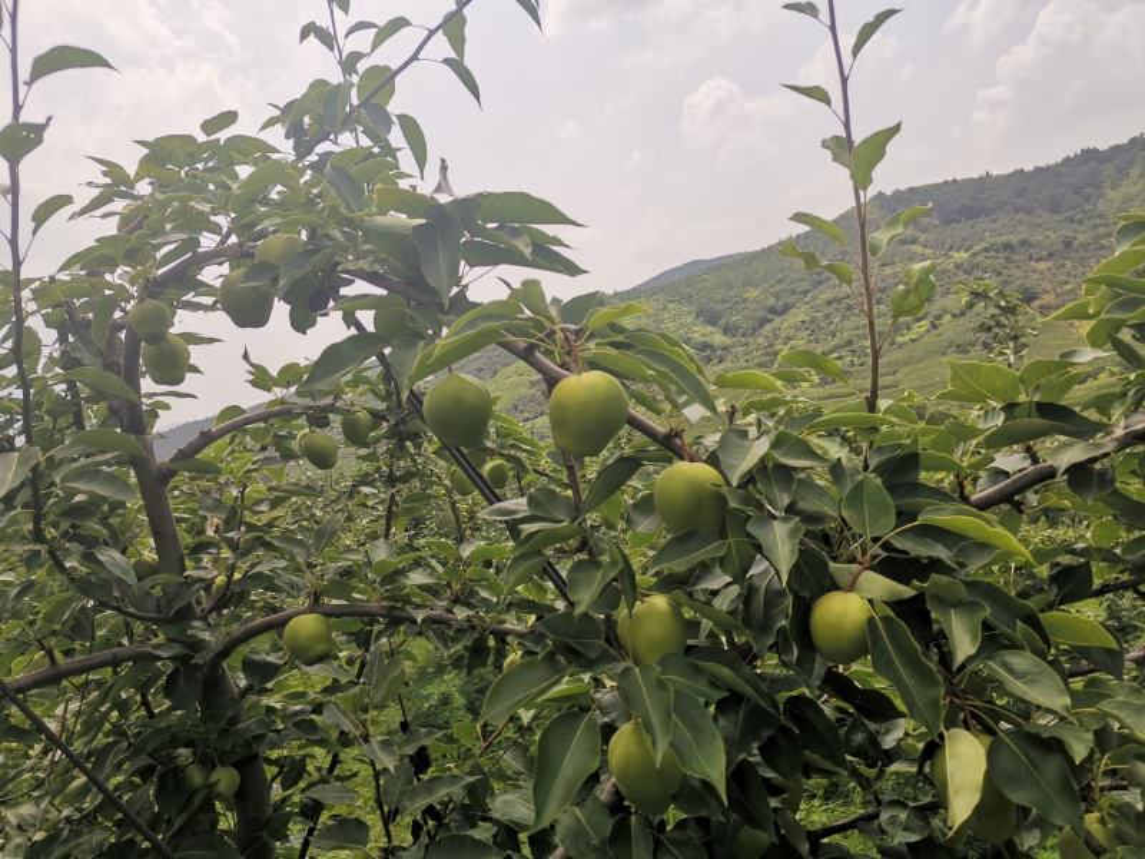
<question>Depth check: which is nearer the camera, the green leaf at (906, 670) or the cluster of pears at (259, 291)?</question>
<answer>green leaf</answer>
<question>Depth check: which is nearer the camera, the unripe pear at (643, 769) or the tree branch at (351, 612)?</question>
<answer>unripe pear</answer>
<question>Looking at this picture, how long is the unripe pear at (643, 769) in centimetres?</question>
<answer>7.1</answer>
<question>From end to end, how long is the green leaf at (906, 670) in centimetres?</question>
<answer>9.5</answer>
